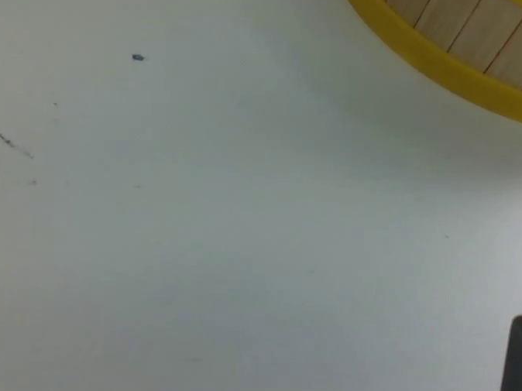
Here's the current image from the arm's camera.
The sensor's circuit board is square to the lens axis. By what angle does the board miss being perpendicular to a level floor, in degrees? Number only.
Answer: 52
